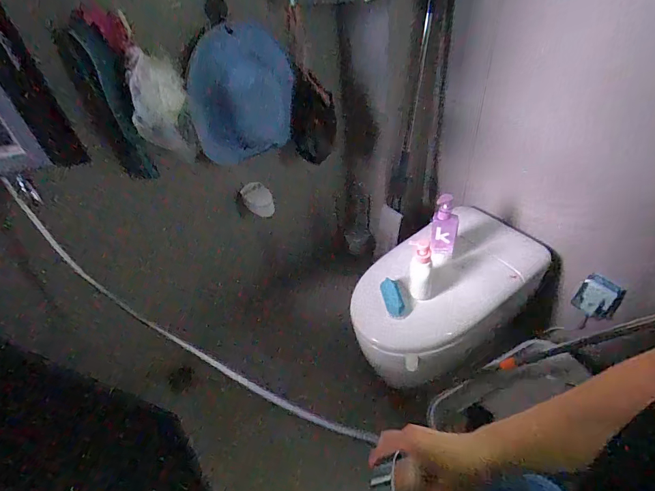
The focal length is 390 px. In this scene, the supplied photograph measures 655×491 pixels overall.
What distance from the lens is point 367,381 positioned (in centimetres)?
145.4

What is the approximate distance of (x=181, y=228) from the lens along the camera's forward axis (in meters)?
1.27

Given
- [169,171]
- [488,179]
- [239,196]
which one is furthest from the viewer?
[239,196]

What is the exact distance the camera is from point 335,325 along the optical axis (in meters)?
1.48

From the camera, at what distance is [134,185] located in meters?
1.06

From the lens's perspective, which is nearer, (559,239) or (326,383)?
(559,239)

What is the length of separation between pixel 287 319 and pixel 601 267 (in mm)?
1076

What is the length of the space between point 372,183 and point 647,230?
32.50 inches

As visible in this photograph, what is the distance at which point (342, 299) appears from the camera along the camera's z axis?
4.739ft

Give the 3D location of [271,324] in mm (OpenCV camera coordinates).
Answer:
(-212, 296, 1462)

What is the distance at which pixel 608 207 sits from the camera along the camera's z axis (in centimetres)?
114.0

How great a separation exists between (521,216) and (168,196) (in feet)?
3.74

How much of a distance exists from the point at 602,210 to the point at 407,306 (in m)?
0.64

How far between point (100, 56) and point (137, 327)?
631 millimetres

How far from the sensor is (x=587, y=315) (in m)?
1.28

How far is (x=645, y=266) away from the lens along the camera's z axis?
3.878ft

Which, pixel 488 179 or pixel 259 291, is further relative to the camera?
pixel 259 291

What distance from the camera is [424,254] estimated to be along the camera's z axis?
108.7 cm

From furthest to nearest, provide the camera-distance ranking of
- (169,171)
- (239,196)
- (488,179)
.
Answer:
(239,196), (488,179), (169,171)

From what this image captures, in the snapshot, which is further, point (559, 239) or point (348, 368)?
point (348, 368)

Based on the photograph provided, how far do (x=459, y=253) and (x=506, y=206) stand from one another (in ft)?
0.74

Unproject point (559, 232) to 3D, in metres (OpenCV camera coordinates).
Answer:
(0.747, -0.041, 1.251)

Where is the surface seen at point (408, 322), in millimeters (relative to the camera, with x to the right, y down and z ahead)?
(247, 237, 1191)
